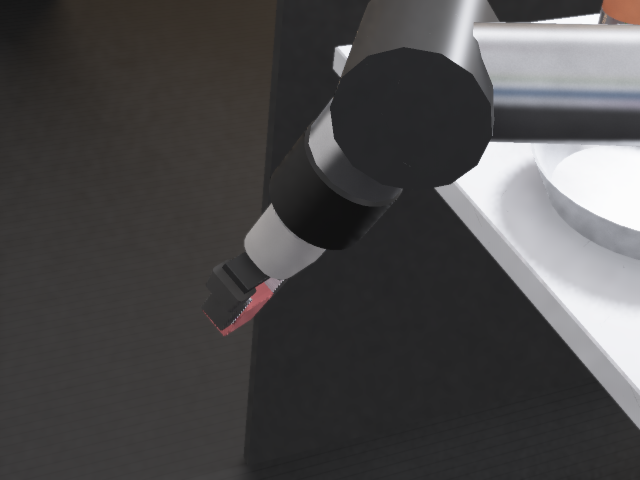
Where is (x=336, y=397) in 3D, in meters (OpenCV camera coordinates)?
(0.026, 0.246, 1.872)

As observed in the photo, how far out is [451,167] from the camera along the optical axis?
632 mm

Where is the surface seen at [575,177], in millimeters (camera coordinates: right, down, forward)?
(243, -59, 1140)

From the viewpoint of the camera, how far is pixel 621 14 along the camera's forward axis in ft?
3.99

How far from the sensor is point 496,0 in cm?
153.6

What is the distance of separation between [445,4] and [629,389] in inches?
16.09

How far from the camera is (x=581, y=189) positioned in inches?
44.25

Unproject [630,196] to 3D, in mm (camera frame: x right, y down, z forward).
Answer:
(291, -41, 1122)

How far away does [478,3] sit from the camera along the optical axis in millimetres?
661

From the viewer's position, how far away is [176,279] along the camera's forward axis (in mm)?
2236

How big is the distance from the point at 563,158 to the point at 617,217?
99 mm

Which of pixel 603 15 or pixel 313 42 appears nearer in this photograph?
pixel 603 15

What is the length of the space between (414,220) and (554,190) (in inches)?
25.90

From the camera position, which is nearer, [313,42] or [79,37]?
[313,42]

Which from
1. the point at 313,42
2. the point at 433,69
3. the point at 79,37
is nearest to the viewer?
the point at 433,69

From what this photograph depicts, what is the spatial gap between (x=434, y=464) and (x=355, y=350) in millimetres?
250

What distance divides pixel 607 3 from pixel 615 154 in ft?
0.54

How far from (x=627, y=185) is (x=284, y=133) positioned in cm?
52.0

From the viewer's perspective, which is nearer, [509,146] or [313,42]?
[509,146]

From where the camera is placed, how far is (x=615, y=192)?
112.5 centimetres

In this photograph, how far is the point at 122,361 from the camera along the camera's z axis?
204.6 cm

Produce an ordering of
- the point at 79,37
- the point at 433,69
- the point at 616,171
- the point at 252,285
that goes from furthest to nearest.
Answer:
1. the point at 79,37
2. the point at 616,171
3. the point at 252,285
4. the point at 433,69

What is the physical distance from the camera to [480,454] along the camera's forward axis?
1.95 metres
